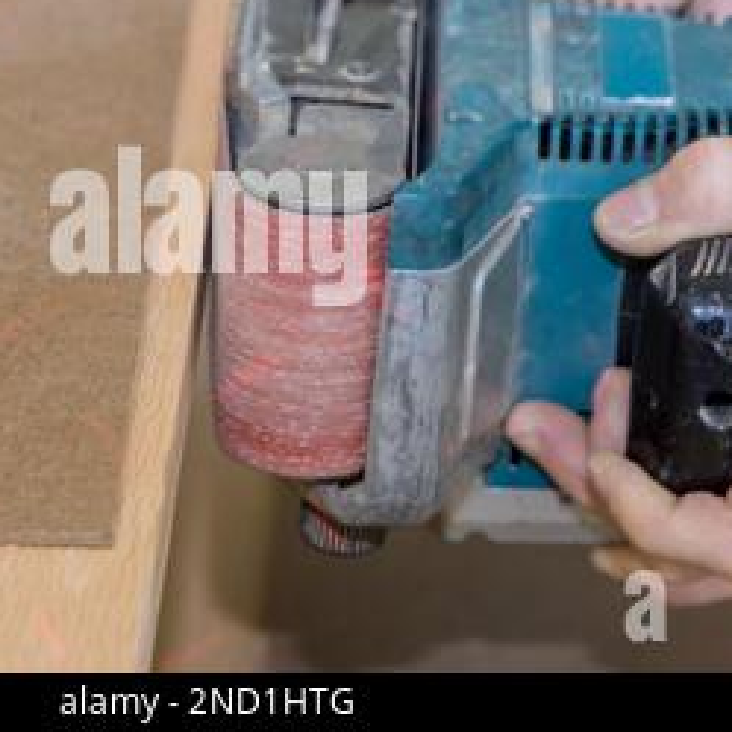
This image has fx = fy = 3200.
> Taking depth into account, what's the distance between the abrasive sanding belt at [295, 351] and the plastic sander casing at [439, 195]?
About 6.0 cm, straight-line.
